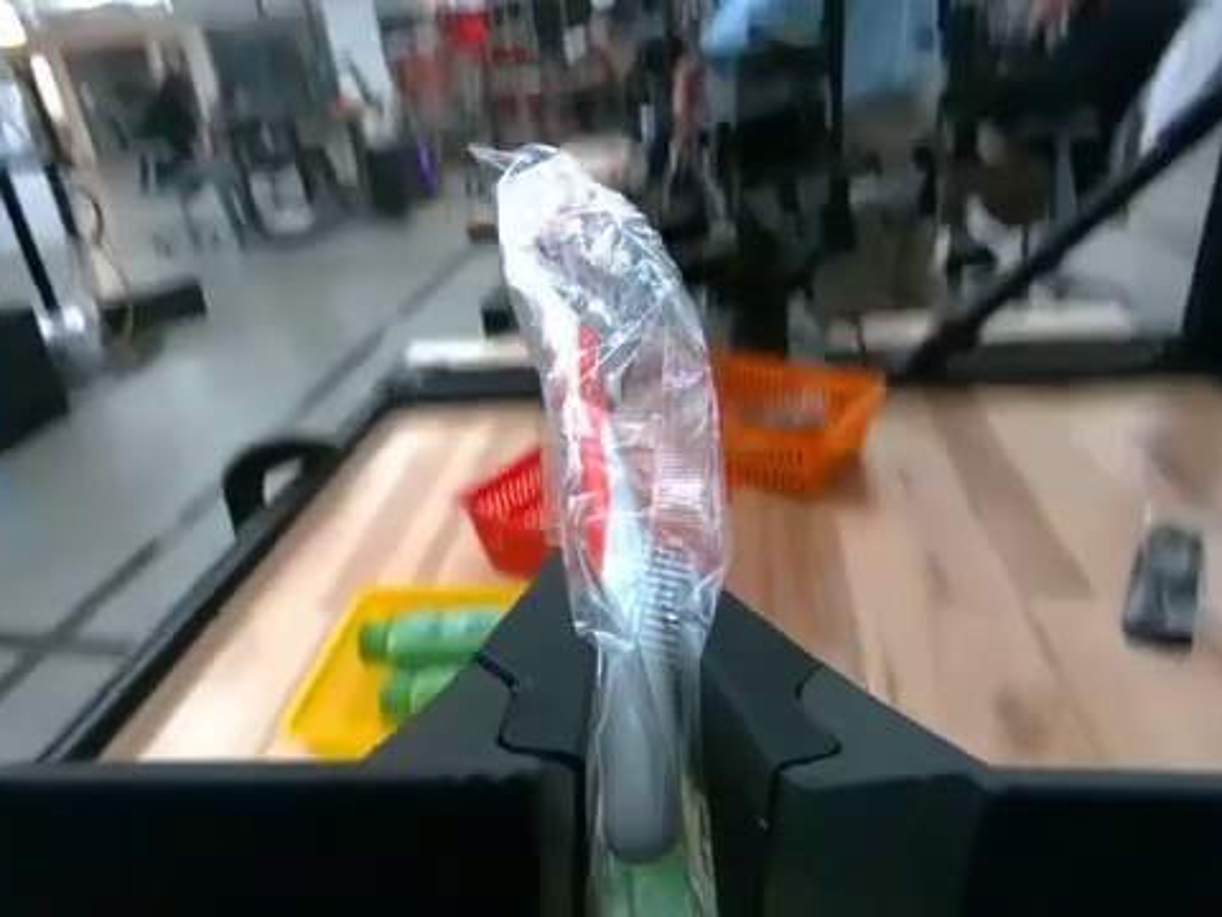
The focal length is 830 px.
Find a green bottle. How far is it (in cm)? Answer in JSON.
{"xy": [400, 689], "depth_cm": 42.4}
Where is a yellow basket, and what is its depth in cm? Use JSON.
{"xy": [332, 722], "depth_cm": 41.9}
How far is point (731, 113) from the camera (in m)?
0.585
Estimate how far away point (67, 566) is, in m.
2.552
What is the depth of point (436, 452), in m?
0.806
